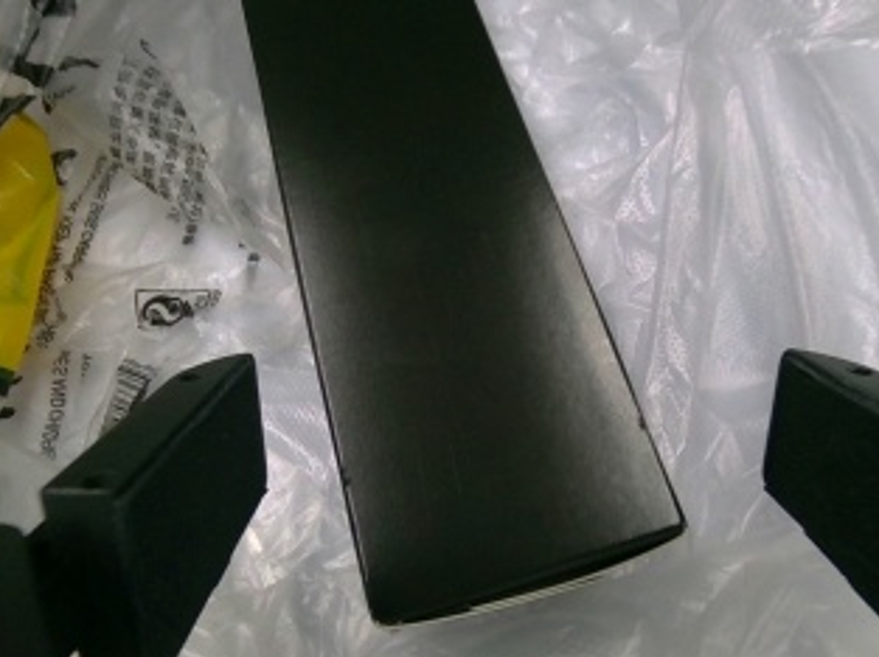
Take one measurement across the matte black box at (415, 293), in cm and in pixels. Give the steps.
Real size ≈ 4.6 cm
Edge pixels: (310, 316), (576, 259)
Size in pixels = √((576 - 310)² + (316 - 259)²) = 272 px
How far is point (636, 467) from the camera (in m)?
0.091
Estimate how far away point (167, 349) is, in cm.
15.6
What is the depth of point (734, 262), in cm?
16.1
